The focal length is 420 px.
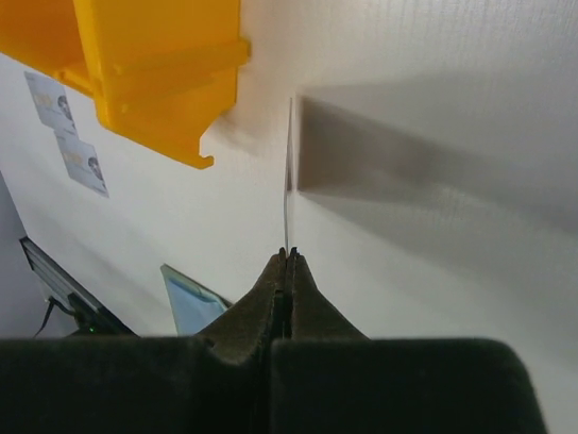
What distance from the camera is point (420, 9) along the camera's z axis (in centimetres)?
14.0

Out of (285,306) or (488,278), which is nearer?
(285,306)

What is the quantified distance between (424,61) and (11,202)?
816 millimetres

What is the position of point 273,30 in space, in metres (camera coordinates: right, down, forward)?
(-0.007, -0.085, 0.187)

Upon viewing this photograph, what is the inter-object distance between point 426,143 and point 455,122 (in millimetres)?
14

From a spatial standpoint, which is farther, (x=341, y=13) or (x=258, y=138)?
(x=258, y=138)

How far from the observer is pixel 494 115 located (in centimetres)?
13.9

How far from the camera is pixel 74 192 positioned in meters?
0.468

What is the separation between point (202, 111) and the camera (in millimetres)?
204

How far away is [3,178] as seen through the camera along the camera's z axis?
26.72 inches

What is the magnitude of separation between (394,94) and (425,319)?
0.107 metres

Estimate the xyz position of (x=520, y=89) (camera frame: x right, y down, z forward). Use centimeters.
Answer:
(7.5, -4.1, 13.0)

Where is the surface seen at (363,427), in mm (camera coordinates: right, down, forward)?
(5, 15, 30)

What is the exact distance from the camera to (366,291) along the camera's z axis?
0.719 feet

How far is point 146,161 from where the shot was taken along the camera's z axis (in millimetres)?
324

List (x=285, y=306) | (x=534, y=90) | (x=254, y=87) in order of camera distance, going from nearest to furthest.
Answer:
(x=285, y=306)
(x=534, y=90)
(x=254, y=87)

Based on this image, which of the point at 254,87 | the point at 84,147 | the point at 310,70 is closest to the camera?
the point at 310,70

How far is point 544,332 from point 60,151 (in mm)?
462

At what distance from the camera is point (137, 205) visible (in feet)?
1.214

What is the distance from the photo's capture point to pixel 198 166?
0.214 m

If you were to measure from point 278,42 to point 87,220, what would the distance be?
0.378m

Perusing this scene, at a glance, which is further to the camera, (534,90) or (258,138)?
(258,138)
